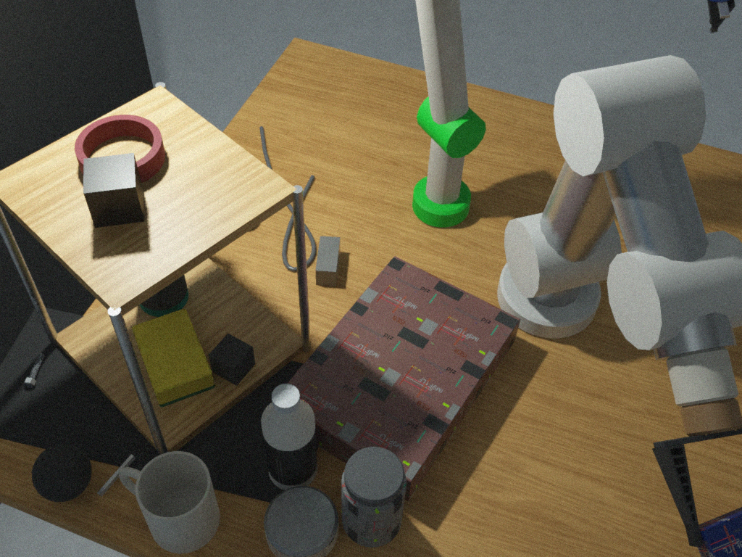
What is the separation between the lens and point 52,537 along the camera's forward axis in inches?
69.36

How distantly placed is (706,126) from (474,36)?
2.641 ft

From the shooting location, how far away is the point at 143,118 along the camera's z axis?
96.1cm

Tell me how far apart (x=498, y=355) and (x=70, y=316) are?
1.938 ft

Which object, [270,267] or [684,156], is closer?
[270,267]

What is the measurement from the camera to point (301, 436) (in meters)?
0.946

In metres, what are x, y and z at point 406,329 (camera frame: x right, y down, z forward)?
(0.047, 0.067, 1.126)

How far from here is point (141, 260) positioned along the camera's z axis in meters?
0.861

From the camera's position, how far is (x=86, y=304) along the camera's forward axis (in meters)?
1.889

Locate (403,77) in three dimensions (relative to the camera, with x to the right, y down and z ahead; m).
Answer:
(0.058, -0.362, 1.545)

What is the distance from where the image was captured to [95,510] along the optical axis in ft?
3.330

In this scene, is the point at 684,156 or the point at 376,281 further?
the point at 684,156

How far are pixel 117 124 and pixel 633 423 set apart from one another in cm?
73.5

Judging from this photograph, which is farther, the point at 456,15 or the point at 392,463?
the point at 456,15

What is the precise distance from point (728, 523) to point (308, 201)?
757 millimetres

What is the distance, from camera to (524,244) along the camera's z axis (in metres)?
1.115

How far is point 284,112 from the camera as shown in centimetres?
147.6
